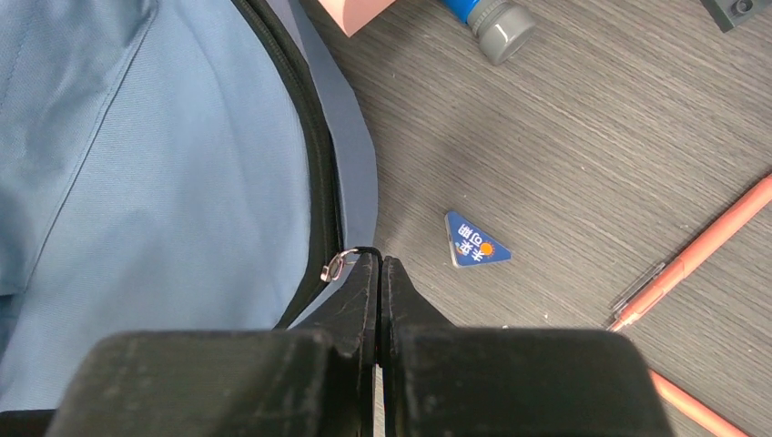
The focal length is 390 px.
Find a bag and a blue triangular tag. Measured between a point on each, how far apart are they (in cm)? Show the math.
Bag: at (163, 182), depth ≈ 25.9 cm
Blue triangular tag: at (473, 245), depth ≈ 26.1 cm
Gap in the image plane ≈ 21.0 cm
Depth gap = 26.1 − 25.9 = 0.2 cm
Distance = √(gap in the image plane² + depth gap²) = √(21.0² + 0.2²) = 21.0 cm
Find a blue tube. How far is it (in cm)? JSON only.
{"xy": [488, 18], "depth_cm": 23.4}
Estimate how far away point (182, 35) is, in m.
0.23
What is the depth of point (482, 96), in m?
0.26
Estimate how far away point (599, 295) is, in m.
0.26
